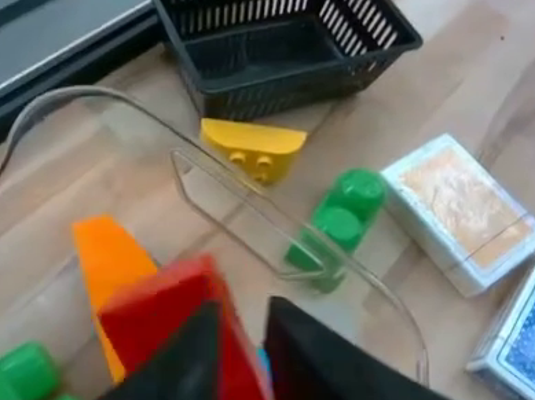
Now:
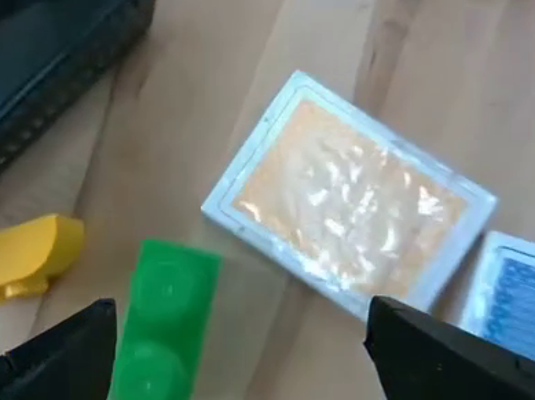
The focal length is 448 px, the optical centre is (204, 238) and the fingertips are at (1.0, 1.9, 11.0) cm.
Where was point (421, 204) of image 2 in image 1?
[506, 220]
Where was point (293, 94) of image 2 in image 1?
[442, 142]
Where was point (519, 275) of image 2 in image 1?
out of view
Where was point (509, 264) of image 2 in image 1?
out of view
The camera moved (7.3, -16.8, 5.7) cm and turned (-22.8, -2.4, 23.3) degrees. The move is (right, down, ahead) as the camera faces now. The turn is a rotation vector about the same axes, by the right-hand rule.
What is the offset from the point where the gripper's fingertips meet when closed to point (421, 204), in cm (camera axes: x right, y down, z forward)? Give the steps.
Same point in image 1: (506, 220)
Lens distortion: small
Without the rotation = (506, 220) rotated by (22.8, 2.4, -23.3) degrees = (510, -126)
Disparity in y = -126 - 204 = -330 px
Pixels from centre = -126 - 238 = -364 px
Depth = (focal length * move down - pixels from centre * move ahead) / disparity = (448 * (-16.8) - (-364) * 5.7) / (-330) = (-7526.4 - (-2074.8)) / (-330) = -5451.6 / (-330) = 16.5 cm
Right of the camera = (x - centre x) * depth / focal length = (421 - 204) * 16.5 / 448 = 8.0 cm
Down from the camera = (y - centre y) * depth / focal length = (204 - 238) * 16.5 / 448 = -1.3 cm
From the fingertips = (right, down, depth) - fingertips = (8.0, -1.3, 16.5) - (1.0, 1.9, 11.0) = (7.0, -3.2, 5.5) cm
Between the fingers? no
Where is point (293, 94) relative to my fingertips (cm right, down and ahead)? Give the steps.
Same point in image 1: (442, 142)
Lens distortion: small
Without the rotation = (442, 142) rotated by (22.8, 2.4, -23.3) degrees = (413, -202)
Disparity in y = -202 - 94 = -296 px
Pixels from centre = -202 - 238 = -440 px
Depth = (focal length * move down - pixels from centre * move ahead) / disparity = (448 * (-16.8) - (-440) * 5.7) / (-296) = (-7526.4 - (-2508)) / (-296) = -5018.4 / (-296) = 17.0 cm
Right of the camera = (x - centre x) * depth / focal length = (293 - 204) * 17.0 / 448 = 3.4 cm
Down from the camera = (y - centre y) * depth / focal length = (94 - 238) * 17.0 / 448 = -5.5 cm
From the fingertips = (right, down, depth) - fingertips = (3.4, -5.5, 17.0) - (1.0, 1.9, 11.0) = (2.4, -7.4, 6.0) cm
Between the fingers? no
